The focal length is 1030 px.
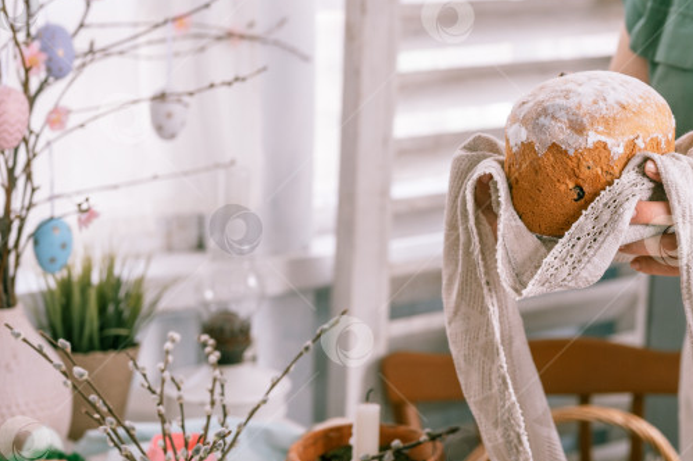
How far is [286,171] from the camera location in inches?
75.9

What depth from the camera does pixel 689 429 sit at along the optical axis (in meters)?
1.32

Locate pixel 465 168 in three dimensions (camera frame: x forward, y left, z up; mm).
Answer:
(1021, -119, 62)

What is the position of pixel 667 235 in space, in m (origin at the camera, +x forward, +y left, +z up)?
(0.87, -0.28, 0.00)

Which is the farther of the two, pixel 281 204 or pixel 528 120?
pixel 281 204

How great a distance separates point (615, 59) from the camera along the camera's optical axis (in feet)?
4.51

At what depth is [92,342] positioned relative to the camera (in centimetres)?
157

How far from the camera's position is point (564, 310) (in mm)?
2270

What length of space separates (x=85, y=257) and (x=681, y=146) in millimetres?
956

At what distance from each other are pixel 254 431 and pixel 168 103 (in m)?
0.55

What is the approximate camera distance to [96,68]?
168 cm

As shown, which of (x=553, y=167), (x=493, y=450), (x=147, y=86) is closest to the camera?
(x=553, y=167)

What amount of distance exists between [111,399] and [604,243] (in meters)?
0.96

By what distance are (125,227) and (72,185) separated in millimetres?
122

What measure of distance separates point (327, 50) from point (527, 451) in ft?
3.71

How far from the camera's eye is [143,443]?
54.6 inches

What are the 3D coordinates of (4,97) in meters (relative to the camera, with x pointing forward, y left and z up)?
(1.23, 0.39, 0.15)

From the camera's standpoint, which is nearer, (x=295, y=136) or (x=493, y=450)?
(x=493, y=450)

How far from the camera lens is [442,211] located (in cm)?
203

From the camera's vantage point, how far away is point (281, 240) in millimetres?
1940

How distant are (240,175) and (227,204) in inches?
2.3

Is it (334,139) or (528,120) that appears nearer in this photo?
(528,120)

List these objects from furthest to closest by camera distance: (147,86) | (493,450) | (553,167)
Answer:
(147,86) → (493,450) → (553,167)
